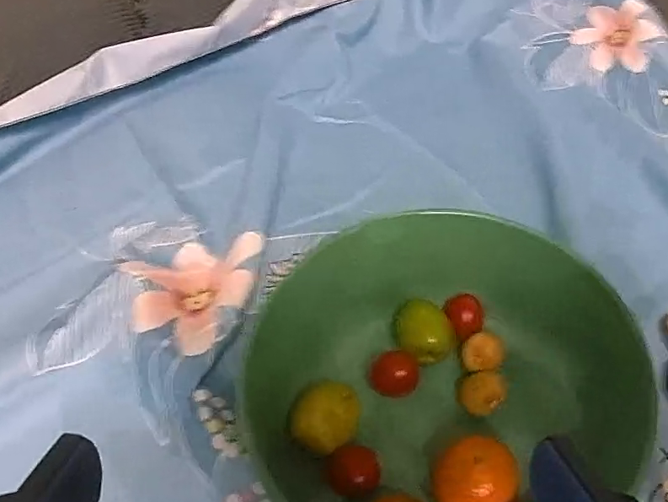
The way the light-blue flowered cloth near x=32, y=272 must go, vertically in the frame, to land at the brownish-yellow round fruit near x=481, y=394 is down.
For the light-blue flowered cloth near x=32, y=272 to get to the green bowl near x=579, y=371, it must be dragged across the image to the right.
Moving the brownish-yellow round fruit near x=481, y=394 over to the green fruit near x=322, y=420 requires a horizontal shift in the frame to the left.
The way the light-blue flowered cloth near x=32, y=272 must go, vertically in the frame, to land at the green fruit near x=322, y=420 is down.
